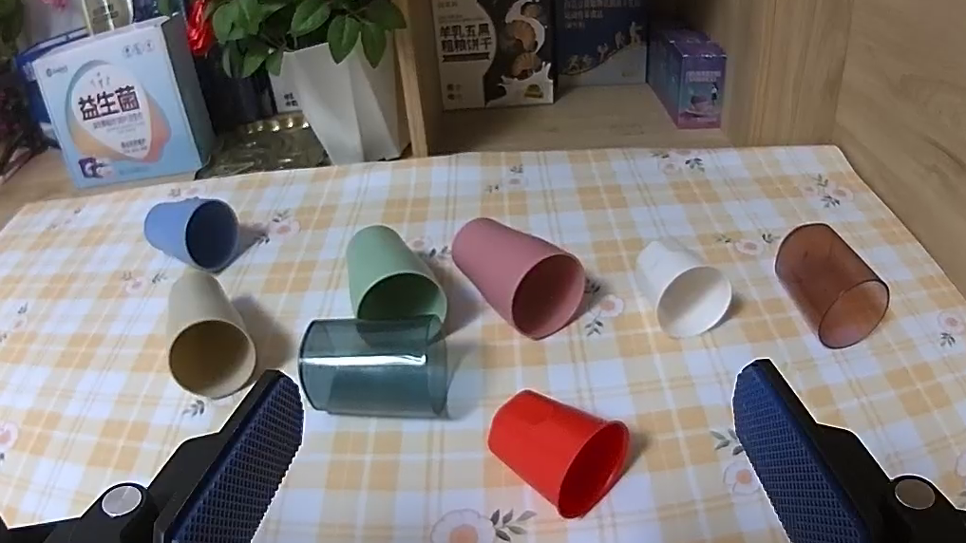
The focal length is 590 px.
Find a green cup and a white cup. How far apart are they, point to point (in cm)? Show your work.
Green cup: pixel (388, 257), depth ~ 44.2 cm
White cup: pixel (689, 292), depth ~ 45.0 cm
Difference across the image ~ 23.6 cm
Depth difference = 45.0 - 44.2 = 0.8 cm
Distance = sqrt(difference across the image**2 + depth difference**2) = sqrt(23.6**2 + 0.8**2) = 23.6 cm
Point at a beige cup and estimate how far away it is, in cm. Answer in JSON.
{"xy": [214, 356], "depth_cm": 43.1}
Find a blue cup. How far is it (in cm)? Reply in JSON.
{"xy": [198, 232], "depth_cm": 53.5}
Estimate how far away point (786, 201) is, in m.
0.60
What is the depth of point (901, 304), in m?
0.45
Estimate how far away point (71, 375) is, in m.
0.42
